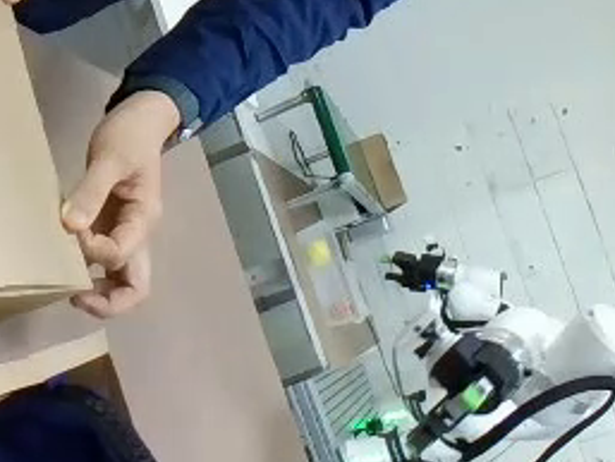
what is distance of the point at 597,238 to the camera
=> 3.21 m
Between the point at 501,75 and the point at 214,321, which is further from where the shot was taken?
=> the point at 501,75
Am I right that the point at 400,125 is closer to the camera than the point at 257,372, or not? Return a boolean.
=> false
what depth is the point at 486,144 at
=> 3.34 m
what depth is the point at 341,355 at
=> 2.20 m
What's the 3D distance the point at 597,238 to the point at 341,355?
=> 1.47 m
